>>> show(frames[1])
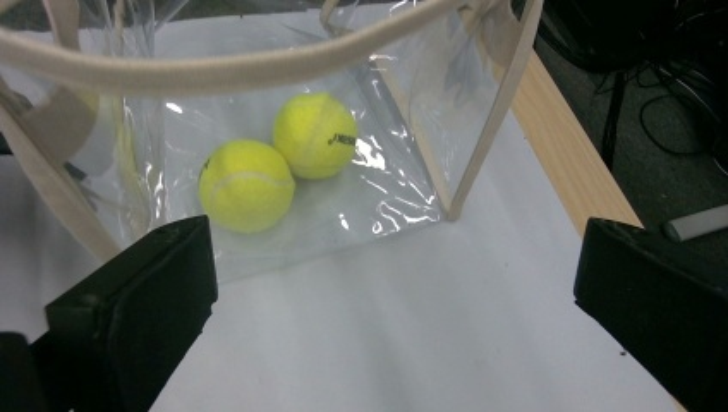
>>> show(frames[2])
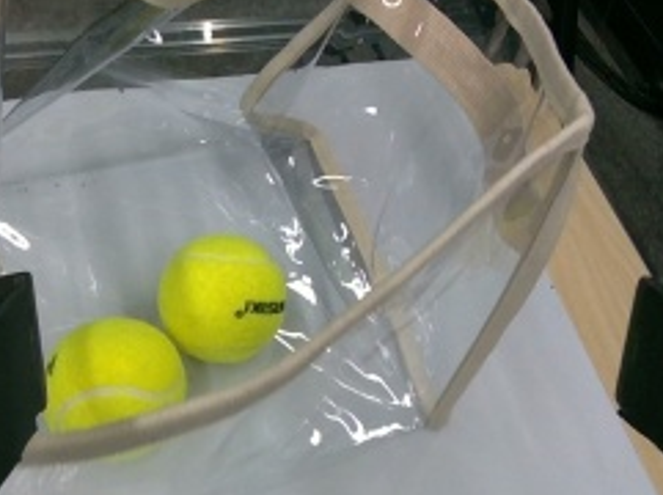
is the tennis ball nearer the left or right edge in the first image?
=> left
